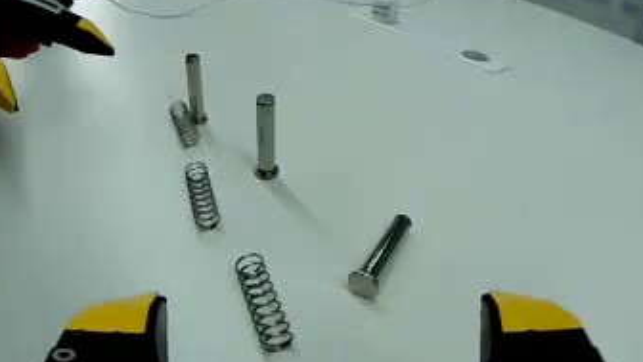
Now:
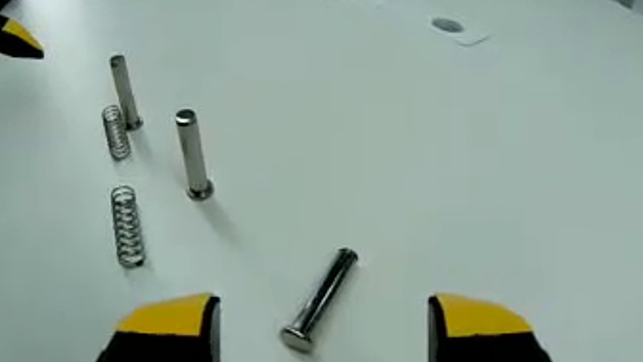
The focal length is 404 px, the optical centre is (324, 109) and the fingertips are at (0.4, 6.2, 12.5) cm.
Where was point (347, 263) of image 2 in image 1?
[403, 226]
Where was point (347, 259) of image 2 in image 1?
[403, 223]
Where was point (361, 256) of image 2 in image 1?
[413, 223]
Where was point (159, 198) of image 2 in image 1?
[227, 177]
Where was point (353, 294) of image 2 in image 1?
[408, 252]
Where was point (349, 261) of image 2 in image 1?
[404, 225]
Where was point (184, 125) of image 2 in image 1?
[264, 106]
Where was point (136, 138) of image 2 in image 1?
[203, 130]
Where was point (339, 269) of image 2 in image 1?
[397, 229]
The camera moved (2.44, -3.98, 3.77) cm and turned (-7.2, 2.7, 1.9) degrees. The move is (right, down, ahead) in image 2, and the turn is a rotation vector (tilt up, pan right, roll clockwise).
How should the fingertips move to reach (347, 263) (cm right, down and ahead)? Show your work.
In image 1: (403, 226)
Lens distortion: small
With the camera's turn undone = (403, 226) rotated by (7.2, -2.7, -1.9) degrees = (384, 170)
Shift in y = 170 - 263 = -93 px
Pixels from centre = 170 - 109 = 61 px
Depth = (focal length * move down - pixels from centre * move ahead) / shift = (404 * (-3.98) - 61 * 3.77) / (-93) = (-1607.92 - 229.97) / (-93) = -1837.89 / (-93) = 19.8 cm
Right of the camera ~ 1.2 cm
Down from the camera ~ 8.0 cm
Offset = (right, down, depth) - fingertips = (1.2, 8.0, 19.8) - (0.4, 6.2, 12.5) = (0.8, 1.8, 7.3) cm
Would the fingertips close on that exact spot? no
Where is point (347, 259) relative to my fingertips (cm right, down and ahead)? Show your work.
In image 1: (403, 223)
Lens distortion: small
With the camera's turn undone = (403, 223) rotated by (7.2, -2.7, -1.9) degrees = (384, 167)
Shift in y = 167 - 259 = -92 px
Pixels from centre = 167 - 109 = 58 px
Depth = (focal length * move down - pixels from centre * move ahead) / shift = (404 * (-3.98) - 58 * 3.77) / (-92) = (-1607.92 - 218.66) / (-92) = -1826.58 / (-92) = 19.9 cm
Right of the camera ~ 1.2 cm
Down from the camera ~ 7.8 cm
Offset = (right, down, depth) - fingertips = (1.2, 7.8, 19.9) - (0.4, 6.2, 12.5) = (0.8, 1.6, 7.4) cm
Would the fingertips close on that exact spot? no
